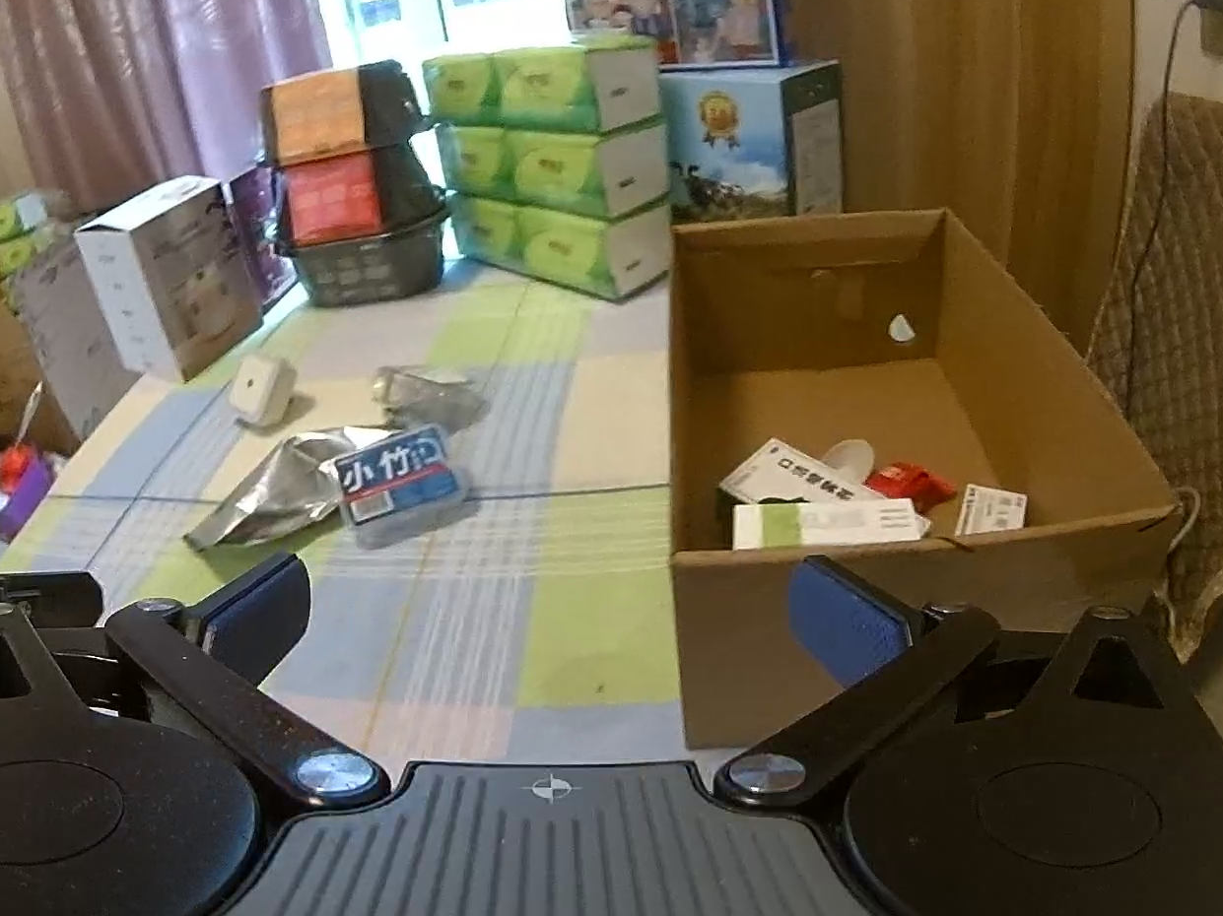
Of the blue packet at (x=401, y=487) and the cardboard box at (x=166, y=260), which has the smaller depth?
the blue packet
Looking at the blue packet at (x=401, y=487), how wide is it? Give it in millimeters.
80 mm
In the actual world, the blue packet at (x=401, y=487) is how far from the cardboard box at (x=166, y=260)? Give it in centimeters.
40.5 cm
